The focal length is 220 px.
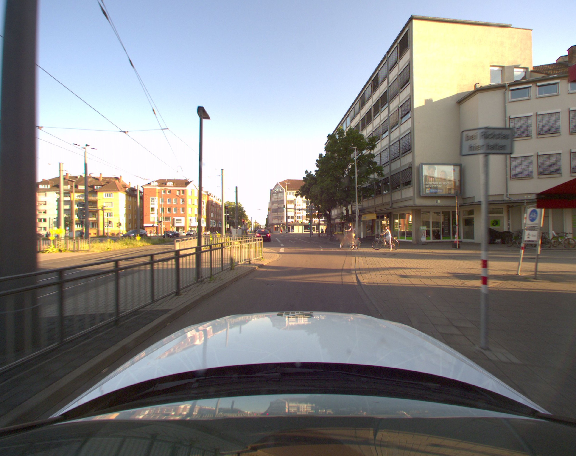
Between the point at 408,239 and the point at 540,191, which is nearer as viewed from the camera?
the point at 540,191

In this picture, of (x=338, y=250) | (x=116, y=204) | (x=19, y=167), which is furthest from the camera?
(x=116, y=204)

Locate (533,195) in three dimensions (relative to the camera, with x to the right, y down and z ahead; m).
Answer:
(5.38, -0.71, 4.75)

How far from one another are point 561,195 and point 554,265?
246 inches

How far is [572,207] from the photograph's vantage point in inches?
195

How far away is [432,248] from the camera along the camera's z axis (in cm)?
1577

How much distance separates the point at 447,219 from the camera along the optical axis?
21181 mm

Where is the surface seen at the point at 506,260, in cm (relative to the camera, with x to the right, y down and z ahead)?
(1008, 149, 1003)

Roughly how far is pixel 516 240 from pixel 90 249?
29266 millimetres

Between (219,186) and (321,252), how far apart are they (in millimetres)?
13735

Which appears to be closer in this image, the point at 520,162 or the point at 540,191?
the point at 540,191

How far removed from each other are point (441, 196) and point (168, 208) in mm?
82126

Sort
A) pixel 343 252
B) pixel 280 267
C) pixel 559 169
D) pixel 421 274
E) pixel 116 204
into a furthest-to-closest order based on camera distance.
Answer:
pixel 116 204 → pixel 559 169 → pixel 343 252 → pixel 280 267 → pixel 421 274

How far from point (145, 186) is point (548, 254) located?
91559 mm

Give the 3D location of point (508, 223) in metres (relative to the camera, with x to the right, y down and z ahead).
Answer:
(17.36, -0.35, 17.15)

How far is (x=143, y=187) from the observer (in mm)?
76797

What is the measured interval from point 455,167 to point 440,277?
17.4 meters

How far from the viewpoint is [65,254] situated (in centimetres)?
1335

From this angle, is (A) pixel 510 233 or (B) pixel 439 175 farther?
(B) pixel 439 175

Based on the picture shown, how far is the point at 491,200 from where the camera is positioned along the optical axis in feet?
58.0

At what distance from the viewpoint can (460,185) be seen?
1910 centimetres

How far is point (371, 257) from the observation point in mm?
11031

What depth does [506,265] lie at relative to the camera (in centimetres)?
877
